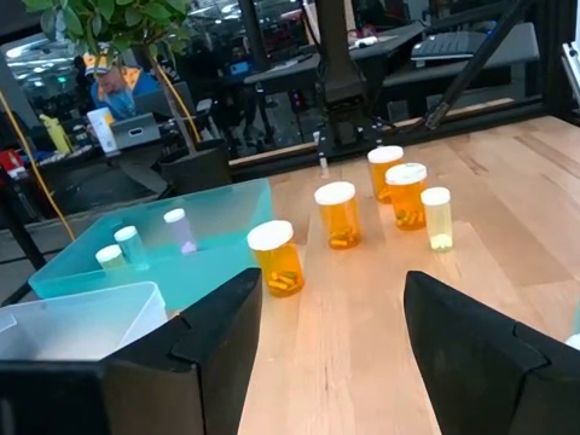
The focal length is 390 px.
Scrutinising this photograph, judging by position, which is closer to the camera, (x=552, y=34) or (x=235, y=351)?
(x=235, y=351)

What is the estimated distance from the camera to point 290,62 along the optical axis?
3.825 ft

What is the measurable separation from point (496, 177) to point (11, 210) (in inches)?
110.82

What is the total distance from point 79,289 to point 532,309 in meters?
0.419

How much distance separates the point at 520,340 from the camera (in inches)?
2.54

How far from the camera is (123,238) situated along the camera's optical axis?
47.7cm

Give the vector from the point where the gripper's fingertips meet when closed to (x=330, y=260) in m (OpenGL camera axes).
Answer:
(0.031, -0.027, -0.317)

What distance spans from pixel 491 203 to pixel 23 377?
48.2 cm

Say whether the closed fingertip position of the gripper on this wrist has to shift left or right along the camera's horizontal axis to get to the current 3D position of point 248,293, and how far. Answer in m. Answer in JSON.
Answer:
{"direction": "left", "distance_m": 0.022}

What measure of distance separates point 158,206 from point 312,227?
0.709ft

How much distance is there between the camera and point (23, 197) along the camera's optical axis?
321.1 centimetres

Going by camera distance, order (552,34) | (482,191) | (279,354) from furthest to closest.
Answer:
(552,34), (482,191), (279,354)

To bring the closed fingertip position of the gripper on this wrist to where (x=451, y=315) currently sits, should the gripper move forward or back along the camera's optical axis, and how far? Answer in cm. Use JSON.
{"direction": "back", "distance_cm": 3.3}

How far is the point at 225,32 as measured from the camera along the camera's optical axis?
290.1 centimetres

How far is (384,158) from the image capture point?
0.481m

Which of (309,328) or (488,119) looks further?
(488,119)

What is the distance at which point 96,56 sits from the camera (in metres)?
0.548

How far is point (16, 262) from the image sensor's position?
2776mm

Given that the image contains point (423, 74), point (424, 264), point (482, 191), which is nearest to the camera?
point (424, 264)

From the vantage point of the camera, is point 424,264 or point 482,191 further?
point 482,191

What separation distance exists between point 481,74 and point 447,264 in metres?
0.684

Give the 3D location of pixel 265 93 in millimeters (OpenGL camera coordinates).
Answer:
(-71, 358, -1136)

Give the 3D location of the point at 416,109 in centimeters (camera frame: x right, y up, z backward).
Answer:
(32.2, 27.5, -98.9)

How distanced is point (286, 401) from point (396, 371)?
0.266ft

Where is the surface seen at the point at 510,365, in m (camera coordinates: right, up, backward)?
(0.034, -0.023, -0.058)

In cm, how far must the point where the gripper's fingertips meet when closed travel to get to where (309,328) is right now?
24.1

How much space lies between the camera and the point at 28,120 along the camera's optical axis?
2831 millimetres
